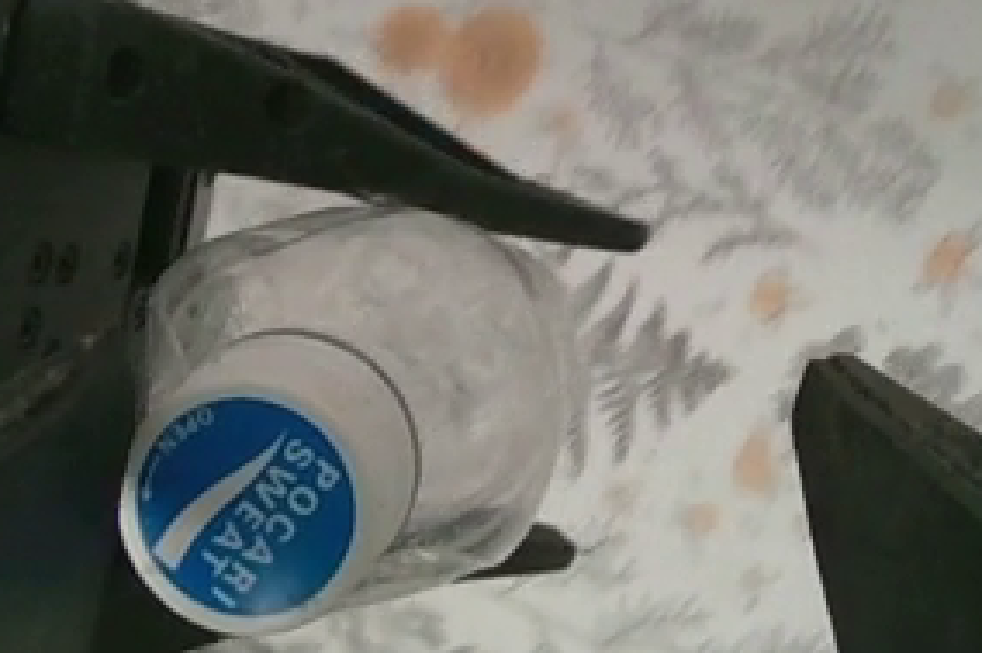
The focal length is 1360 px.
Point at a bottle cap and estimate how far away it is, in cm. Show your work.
Position in the image: (271, 485)
Edge pixels: (156, 595), (378, 372)
Size in the image = sqrt((378 - 156)^2 + (595 - 372)^2) = 315 px
Actual size ≈ 3.6 cm
Distance from the camera = focal length * actual size / size in the image = 1360 * 3.6 / 315 = 15.5 cm
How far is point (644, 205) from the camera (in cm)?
51.5
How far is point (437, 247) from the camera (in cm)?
20.8
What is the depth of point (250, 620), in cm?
14.8
